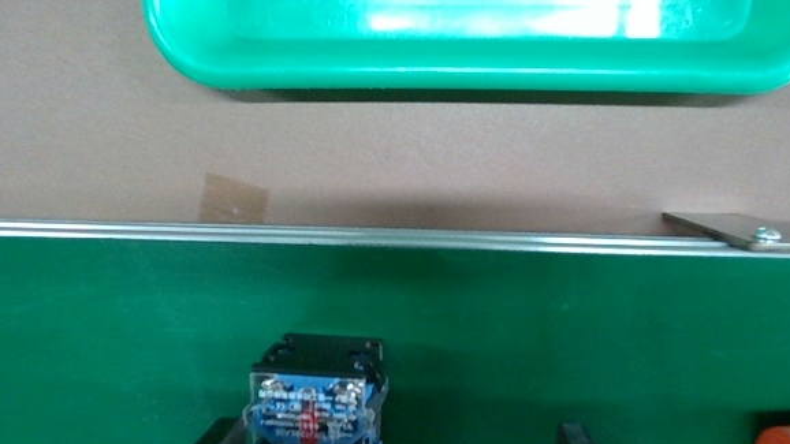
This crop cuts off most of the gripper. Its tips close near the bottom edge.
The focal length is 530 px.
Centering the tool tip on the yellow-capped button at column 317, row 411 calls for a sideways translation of 0.9 in to the left.
